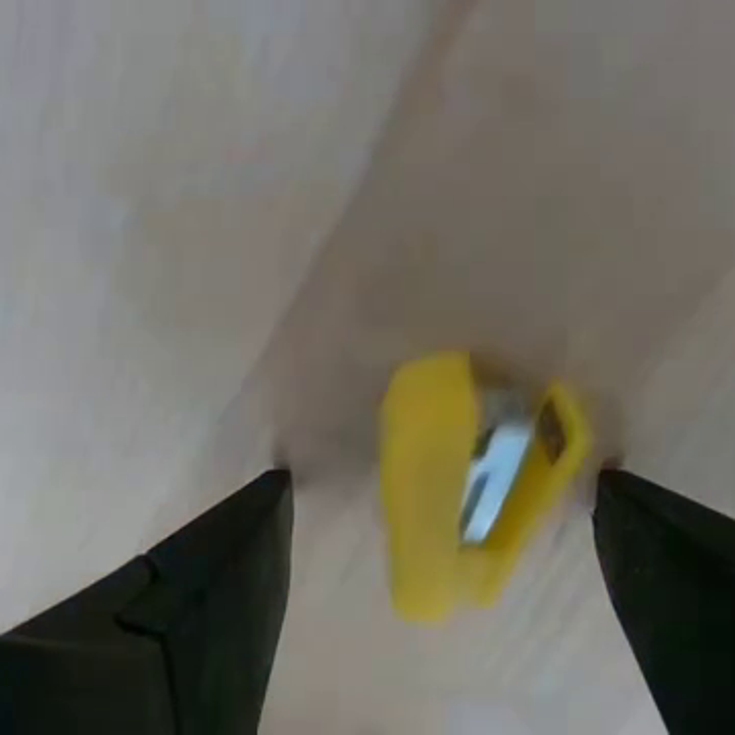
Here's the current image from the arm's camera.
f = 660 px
[request] In a straight line, how far is the yellow staple remover at pixel (472,480) from the fingertips?
[reply] About 15 mm from the yellow staple remover at pixel (472,480).
